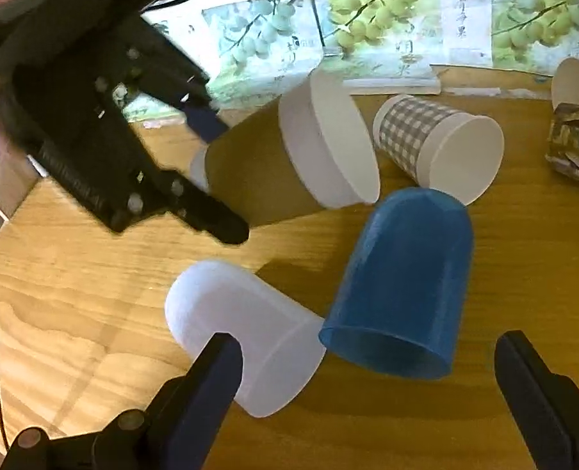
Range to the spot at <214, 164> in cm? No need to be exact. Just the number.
19
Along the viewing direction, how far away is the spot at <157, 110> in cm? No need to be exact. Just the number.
51
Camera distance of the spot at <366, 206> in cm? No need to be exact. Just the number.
30
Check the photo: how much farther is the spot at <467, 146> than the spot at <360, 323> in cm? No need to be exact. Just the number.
6
